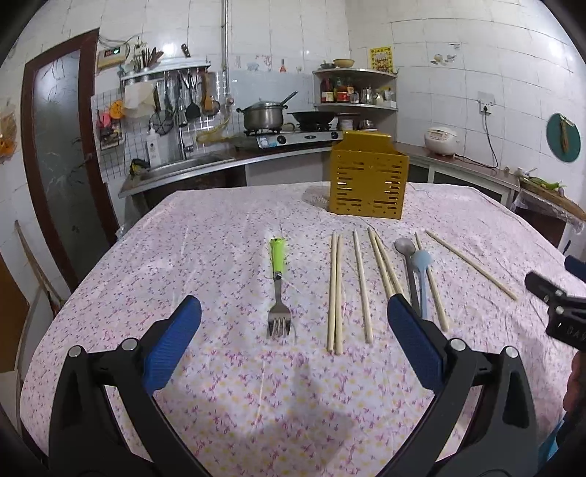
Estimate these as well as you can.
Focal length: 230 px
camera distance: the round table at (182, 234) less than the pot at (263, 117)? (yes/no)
yes
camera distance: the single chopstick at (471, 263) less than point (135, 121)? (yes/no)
yes
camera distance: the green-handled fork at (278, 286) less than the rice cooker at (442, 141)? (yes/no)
yes
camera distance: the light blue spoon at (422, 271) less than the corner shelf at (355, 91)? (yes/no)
yes
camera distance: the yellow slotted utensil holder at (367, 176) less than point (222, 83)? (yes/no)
yes
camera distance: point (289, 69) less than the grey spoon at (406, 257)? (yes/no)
no
